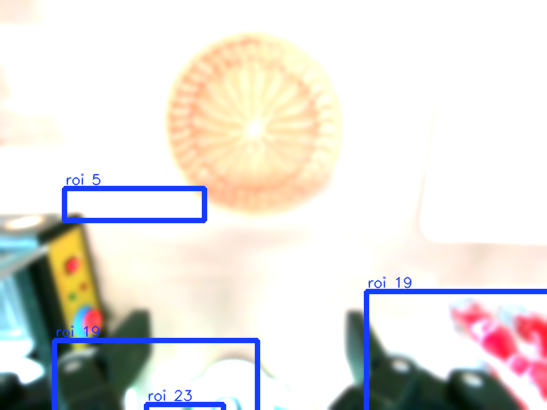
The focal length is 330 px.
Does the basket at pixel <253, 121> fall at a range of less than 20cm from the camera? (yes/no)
no

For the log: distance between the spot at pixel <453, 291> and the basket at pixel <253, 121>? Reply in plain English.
approx 51.5cm

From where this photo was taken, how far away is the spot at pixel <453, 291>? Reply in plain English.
Its depth is about 66.3cm.

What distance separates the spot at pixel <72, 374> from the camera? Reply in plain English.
It's 10.0cm away.

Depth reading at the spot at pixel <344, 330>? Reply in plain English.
I'd say 70.2cm.

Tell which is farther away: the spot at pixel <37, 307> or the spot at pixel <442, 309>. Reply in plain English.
The spot at pixel <442, 309> sits farther back.

